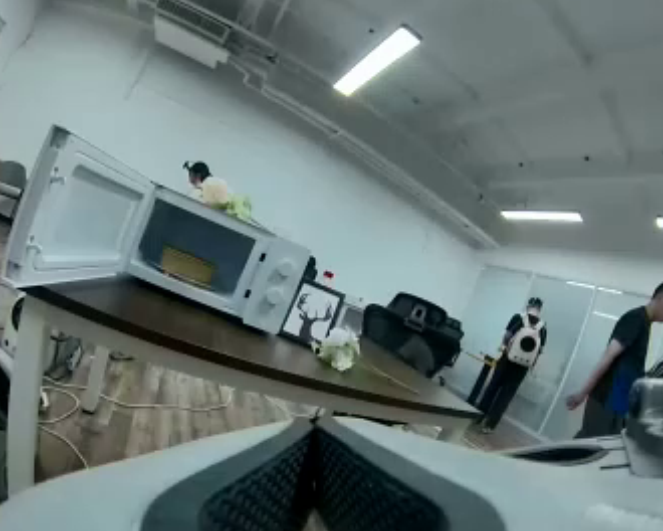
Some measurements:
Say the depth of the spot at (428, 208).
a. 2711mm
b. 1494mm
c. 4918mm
c

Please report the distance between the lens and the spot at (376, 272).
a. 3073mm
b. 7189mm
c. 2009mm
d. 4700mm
d

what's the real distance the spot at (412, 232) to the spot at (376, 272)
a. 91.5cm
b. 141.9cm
a

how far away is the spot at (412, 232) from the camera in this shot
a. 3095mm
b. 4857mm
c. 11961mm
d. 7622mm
b

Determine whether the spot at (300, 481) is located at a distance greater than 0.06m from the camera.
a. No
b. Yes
b

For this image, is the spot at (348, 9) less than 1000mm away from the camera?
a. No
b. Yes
a

